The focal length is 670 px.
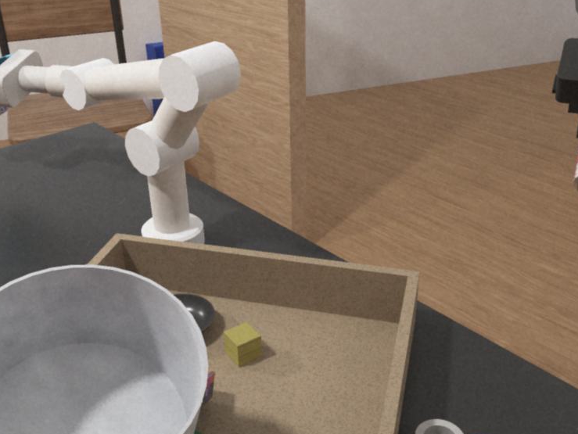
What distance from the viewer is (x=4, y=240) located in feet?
3.379

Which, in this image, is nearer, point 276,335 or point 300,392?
point 300,392

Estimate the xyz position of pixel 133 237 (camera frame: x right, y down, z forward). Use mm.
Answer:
(-205, 27, 885)

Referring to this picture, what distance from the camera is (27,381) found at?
24.42 inches

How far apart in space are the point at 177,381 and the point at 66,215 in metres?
0.548

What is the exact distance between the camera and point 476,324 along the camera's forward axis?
1.933 meters

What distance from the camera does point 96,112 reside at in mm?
2197

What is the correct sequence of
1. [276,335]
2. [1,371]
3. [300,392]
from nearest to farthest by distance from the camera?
[1,371], [300,392], [276,335]

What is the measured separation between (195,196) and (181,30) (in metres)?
1.314

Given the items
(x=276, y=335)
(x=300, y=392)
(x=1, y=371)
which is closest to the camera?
(x=1, y=371)

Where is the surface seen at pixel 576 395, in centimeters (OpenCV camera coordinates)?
(31.2, 19.3, 72.5)

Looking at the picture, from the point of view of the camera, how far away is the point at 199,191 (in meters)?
1.163

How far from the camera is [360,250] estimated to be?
2.289m

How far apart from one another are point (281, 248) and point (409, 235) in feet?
4.726

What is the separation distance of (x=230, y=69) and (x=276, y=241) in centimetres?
29.6

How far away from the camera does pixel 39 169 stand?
1253 mm

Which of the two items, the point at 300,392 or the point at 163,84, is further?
the point at 163,84

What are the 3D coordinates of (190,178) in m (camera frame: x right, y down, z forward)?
(-0.177, -0.069, 1.207)

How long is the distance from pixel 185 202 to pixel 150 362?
1.136ft

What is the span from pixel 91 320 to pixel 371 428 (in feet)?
0.983

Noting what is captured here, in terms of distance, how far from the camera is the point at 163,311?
60.2cm

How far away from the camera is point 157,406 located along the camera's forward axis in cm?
62.8
